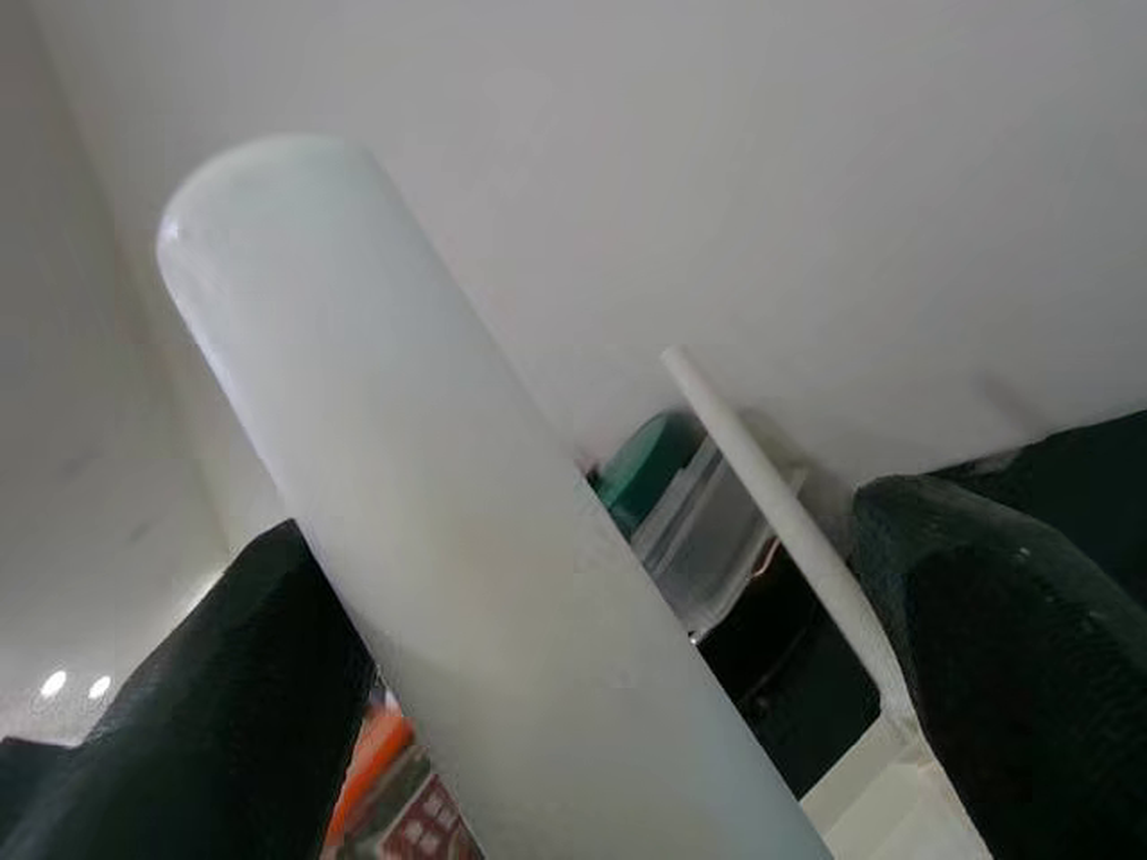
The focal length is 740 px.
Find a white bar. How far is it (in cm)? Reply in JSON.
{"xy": [560, 697], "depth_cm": 7.0}
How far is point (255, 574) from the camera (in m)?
0.072
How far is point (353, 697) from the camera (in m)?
0.081
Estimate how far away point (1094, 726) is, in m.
0.061
